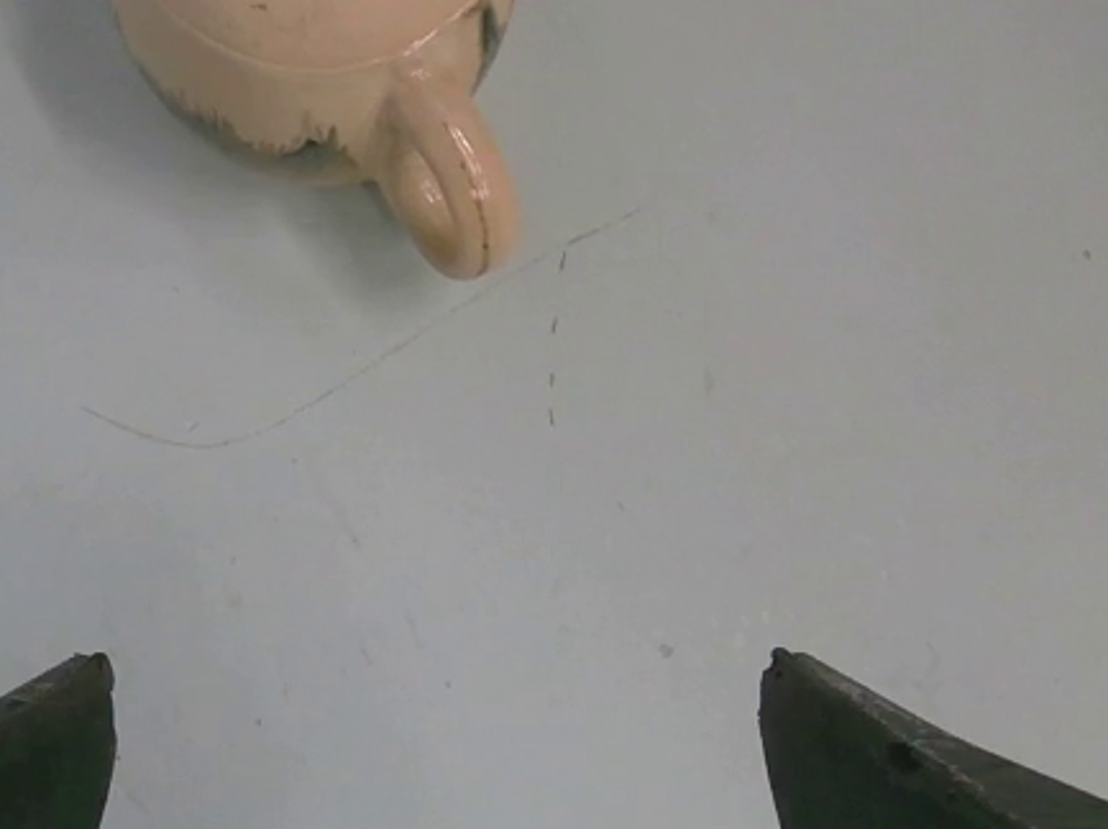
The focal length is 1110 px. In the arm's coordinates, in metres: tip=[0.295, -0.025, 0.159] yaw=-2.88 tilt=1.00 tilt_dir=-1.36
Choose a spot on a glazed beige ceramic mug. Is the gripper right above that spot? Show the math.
Glazed beige ceramic mug: pixel (310, 29)
Where the gripper would land: (404, 683)
Offset right in the image ≈ -0.022 m
Offset up in the image ≈ 0.141 m
Image right, in the arm's axes = (cos(yaw), sin(yaw)) = (cos(-2.88), sin(-2.88)) = (-0.966, -0.259)
Image up, in the arm's axes = (-sin(yaw), cos(yaw)) = (0.259, -0.966)
Move = offset right × image right + offset up × image up = -0.022 × (-0.966, -0.259) + 0.141 × (0.259, -0.966) = (0.058, -0.131) m
Goal = tip + move = (0.295, -0.025) + (0.058, -0.131) = (0.353, -0.156) m
Distance to move = √(0.058² + (-0.131)²) = 0.143 m
Lined up (within 0.02 m)? 0.143 ≥ 0.02, so no
